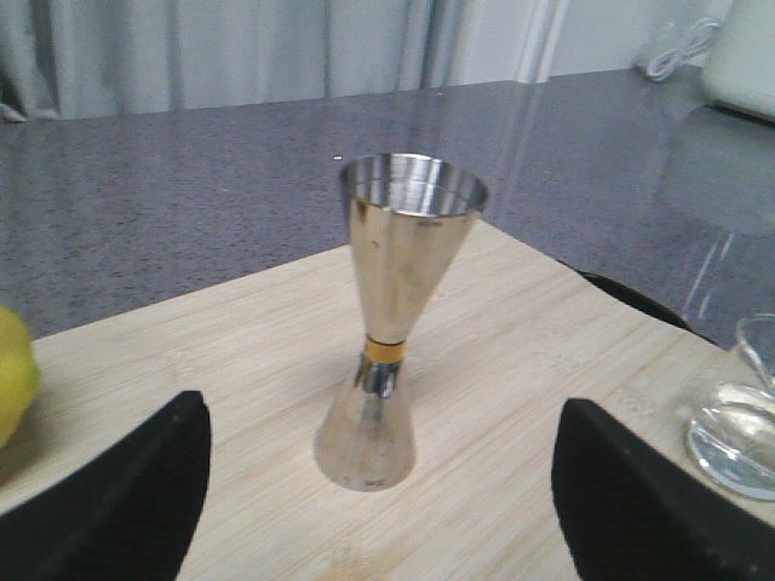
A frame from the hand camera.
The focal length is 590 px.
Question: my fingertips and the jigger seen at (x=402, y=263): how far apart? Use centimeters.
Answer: Approximately 6.9 centimeters.

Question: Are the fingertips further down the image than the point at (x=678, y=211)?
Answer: Yes.

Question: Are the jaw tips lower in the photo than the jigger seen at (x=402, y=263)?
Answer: Yes.

